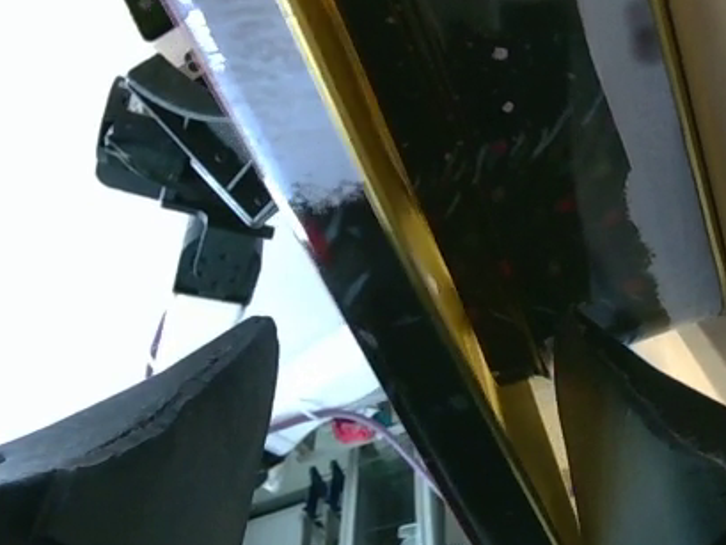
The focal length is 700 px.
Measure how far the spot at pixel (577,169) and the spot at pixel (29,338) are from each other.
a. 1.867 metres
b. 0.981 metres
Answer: b
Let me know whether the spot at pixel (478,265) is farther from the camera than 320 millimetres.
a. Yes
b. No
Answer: b
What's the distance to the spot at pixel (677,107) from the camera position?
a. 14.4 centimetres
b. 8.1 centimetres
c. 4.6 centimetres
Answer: a
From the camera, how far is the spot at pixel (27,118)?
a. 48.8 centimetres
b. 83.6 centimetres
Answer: b
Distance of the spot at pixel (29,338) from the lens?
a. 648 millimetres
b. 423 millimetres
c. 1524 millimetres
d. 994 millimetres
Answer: d
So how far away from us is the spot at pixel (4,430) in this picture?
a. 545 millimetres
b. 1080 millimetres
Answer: b
